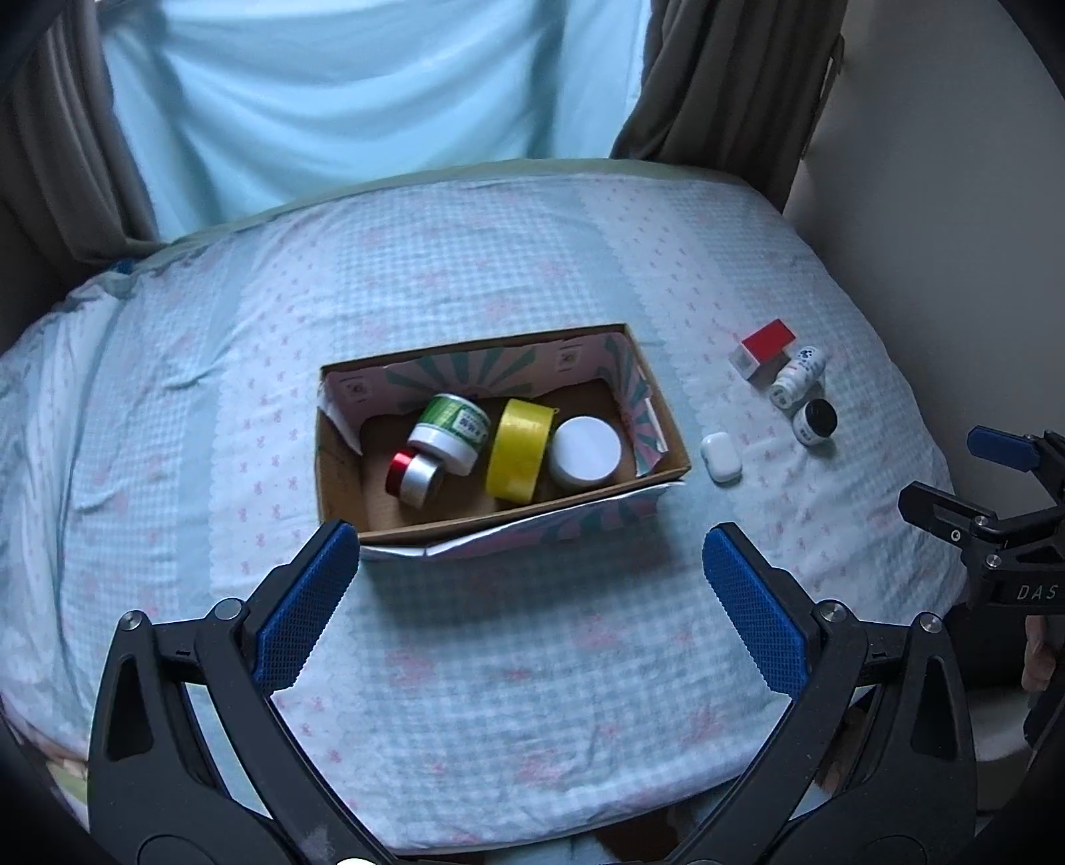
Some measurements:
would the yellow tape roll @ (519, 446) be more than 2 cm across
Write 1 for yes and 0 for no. 1
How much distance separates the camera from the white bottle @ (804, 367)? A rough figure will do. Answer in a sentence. The z-distance from the camera to the white bottle @ (804, 367) is 46 cm.
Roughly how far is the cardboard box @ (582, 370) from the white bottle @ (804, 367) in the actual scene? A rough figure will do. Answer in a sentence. distance from the cardboard box @ (582, 370) to the white bottle @ (804, 367) is roughly 31 cm
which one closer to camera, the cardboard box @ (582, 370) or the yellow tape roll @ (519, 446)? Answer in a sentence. Of the cardboard box @ (582, 370) and the yellow tape roll @ (519, 446), the lower depth value goes to the yellow tape roll.
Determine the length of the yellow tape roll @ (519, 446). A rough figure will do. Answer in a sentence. End to end, the yellow tape roll @ (519, 446) spans about 9 cm.
